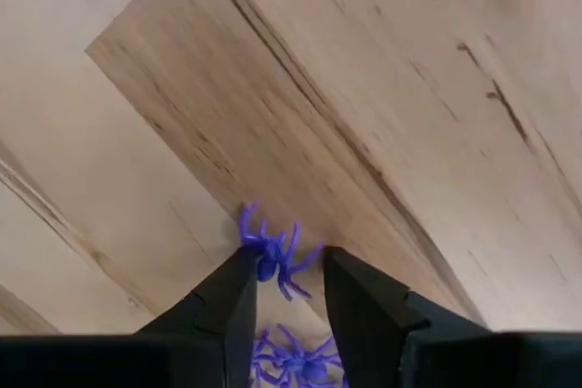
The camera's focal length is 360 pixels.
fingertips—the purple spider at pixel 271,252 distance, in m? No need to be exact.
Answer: Estimated at 0.01 m.
